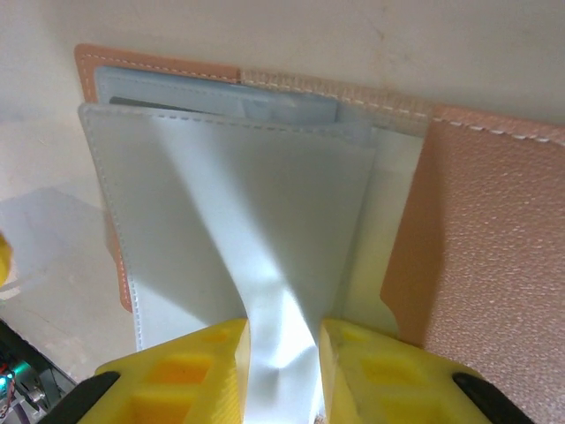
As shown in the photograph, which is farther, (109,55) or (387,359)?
(109,55)

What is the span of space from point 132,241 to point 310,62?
0.080 meters

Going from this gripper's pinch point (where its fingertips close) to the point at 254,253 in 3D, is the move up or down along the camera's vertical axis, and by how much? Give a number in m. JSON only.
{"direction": "up", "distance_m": 0.022}

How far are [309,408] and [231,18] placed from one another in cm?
11.2

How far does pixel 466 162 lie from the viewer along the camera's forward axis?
2.47 inches

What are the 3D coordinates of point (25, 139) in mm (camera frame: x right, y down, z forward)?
(-113, -32, 152)

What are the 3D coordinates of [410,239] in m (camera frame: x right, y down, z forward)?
(0.028, 0.006, 0.074)

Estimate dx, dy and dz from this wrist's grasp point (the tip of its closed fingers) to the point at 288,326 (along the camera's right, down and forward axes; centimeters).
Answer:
(0.1, -0.1, 0.4)

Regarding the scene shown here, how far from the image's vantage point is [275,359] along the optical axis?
0.105 metres

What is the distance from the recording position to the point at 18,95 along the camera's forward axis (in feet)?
0.461

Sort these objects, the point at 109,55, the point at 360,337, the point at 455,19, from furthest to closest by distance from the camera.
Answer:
the point at 109,55 → the point at 360,337 → the point at 455,19

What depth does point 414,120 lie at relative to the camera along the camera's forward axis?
65 millimetres

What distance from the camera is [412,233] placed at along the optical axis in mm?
74

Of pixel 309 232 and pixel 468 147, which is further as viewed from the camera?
pixel 309 232

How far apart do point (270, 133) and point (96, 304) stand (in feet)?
0.501

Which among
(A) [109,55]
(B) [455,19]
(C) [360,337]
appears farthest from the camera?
(A) [109,55]

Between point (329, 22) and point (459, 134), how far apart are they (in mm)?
32

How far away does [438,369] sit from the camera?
6.4cm

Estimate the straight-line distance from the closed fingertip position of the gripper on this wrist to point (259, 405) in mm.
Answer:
38

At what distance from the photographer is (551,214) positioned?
0.059 metres

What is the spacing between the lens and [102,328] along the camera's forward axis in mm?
188

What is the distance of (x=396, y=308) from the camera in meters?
0.083

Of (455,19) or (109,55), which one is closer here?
(455,19)

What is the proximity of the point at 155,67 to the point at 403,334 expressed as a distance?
9.5cm

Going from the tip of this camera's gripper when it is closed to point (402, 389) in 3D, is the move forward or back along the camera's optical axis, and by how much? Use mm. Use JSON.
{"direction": "back", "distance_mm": 35}

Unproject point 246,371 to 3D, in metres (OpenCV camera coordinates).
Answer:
(-0.009, 0.041, 0.089)

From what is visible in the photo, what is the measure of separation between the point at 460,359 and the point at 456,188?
41 mm
